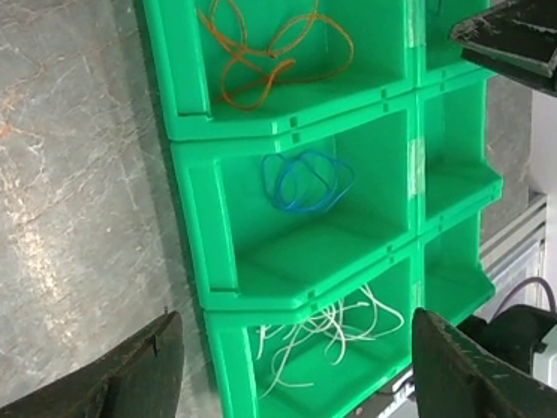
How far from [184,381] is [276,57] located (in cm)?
25.3

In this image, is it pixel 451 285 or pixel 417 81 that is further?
pixel 451 285

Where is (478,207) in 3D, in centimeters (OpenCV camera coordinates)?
(18.6, -0.1, 54.0)

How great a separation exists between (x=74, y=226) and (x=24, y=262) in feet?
0.12

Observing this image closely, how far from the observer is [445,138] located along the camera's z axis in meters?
0.60

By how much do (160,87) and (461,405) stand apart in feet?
0.97

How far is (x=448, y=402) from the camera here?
0.352ft

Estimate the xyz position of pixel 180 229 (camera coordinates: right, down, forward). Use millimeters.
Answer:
(-69, 15, 417)

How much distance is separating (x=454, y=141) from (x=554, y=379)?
0.25 metres

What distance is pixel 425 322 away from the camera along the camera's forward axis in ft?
0.43

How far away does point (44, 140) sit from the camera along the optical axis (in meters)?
0.34

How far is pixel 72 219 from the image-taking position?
0.36 m

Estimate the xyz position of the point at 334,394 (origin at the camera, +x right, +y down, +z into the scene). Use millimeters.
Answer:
(46, 151, 469)

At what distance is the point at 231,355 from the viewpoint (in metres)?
0.42

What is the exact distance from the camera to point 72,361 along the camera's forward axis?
1.246 ft

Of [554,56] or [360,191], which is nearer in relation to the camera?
[554,56]

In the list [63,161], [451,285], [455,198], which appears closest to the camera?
[63,161]

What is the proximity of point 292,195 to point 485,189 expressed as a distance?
7.55 inches

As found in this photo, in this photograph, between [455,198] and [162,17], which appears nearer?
[162,17]

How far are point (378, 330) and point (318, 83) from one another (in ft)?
0.76

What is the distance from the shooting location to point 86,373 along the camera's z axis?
0.10 meters

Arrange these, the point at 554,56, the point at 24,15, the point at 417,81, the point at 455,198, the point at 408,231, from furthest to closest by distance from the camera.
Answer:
1. the point at 455,198
2. the point at 408,231
3. the point at 417,81
4. the point at 554,56
5. the point at 24,15

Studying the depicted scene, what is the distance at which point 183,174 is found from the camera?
37.2cm
